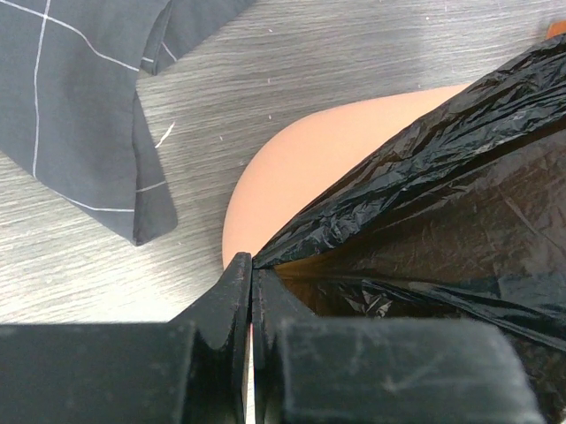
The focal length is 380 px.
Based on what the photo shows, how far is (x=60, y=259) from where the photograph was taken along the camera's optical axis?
9.89 inches

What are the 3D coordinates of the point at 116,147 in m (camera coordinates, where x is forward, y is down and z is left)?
(0.235, -0.041, 0.106)

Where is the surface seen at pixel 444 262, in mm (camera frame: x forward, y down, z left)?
(118, 15, -48)

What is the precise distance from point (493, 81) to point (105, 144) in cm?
20.5

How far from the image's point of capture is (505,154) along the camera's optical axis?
0.401ft

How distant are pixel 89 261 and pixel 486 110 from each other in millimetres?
251

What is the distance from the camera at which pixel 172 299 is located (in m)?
0.29

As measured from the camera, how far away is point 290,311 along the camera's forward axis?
0.09 m

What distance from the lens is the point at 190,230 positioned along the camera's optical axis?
0.948ft

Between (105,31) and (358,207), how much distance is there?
0.637 ft

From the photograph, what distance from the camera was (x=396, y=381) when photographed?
31 millimetres

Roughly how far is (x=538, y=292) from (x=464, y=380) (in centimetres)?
8.3

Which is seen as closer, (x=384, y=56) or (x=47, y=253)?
(x=47, y=253)

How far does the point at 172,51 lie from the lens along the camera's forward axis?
256 mm

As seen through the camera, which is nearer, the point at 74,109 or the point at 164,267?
the point at 74,109

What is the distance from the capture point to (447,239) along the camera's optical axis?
12.0 cm

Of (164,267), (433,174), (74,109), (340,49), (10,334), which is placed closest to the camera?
(10,334)

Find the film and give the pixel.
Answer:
(447, 177)
